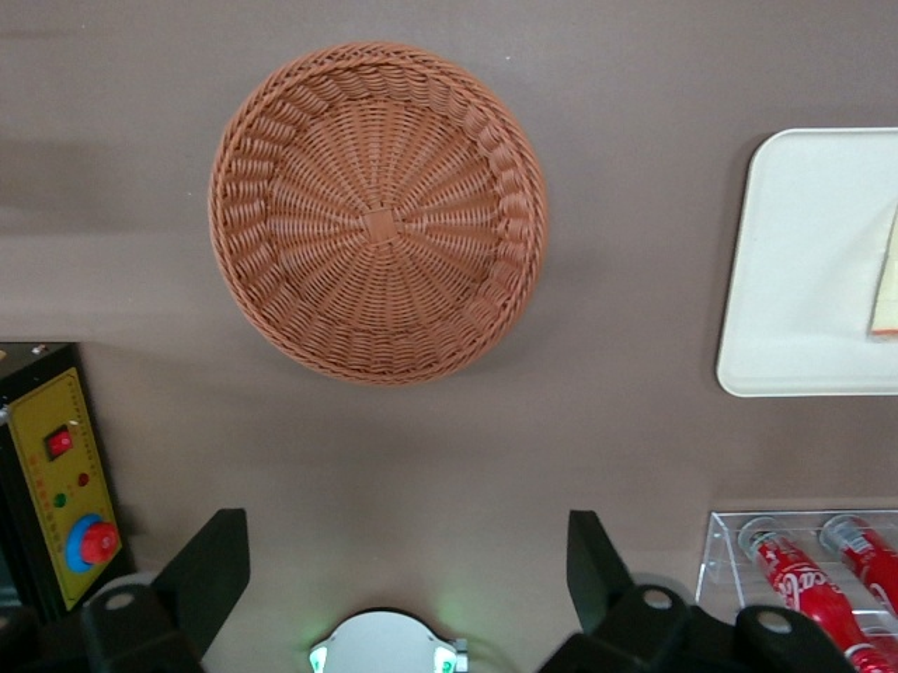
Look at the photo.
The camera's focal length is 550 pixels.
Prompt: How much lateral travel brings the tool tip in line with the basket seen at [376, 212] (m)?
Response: 0.056 meters to the left

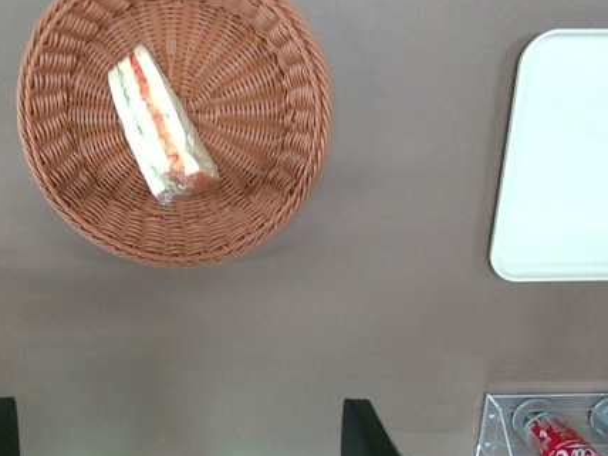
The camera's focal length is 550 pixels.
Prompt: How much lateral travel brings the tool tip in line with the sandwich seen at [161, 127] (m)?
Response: 0.041 meters to the left

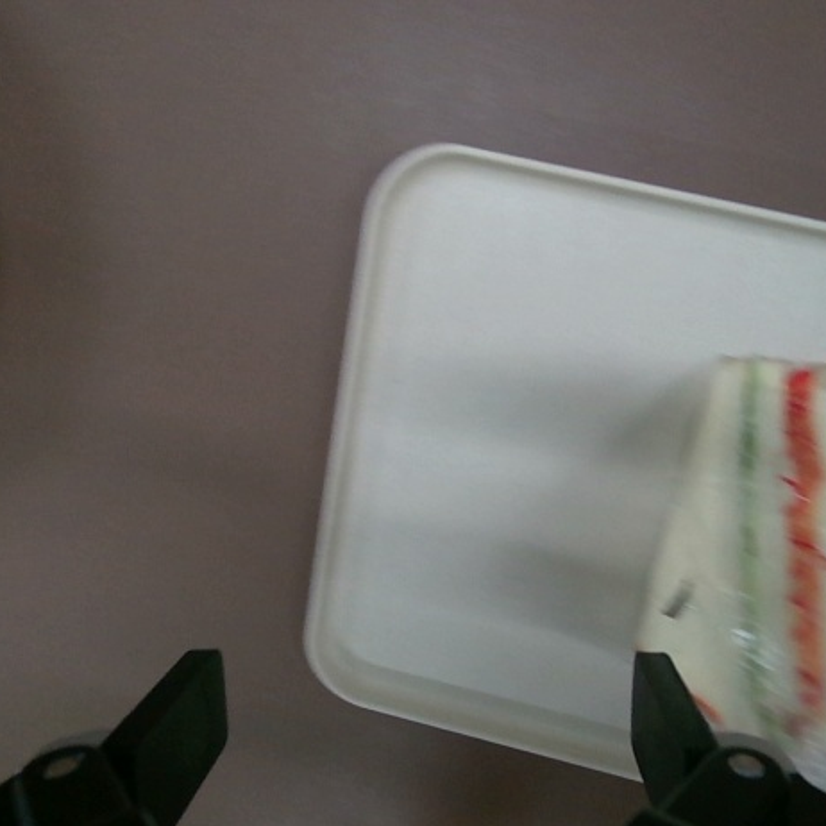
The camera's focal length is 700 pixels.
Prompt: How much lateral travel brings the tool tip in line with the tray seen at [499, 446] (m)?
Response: 0.019 meters to the right

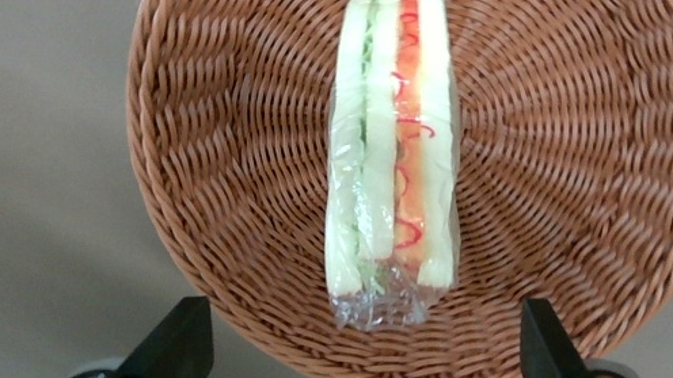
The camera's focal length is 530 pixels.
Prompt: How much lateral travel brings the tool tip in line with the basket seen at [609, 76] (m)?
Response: 0.120 meters to the right

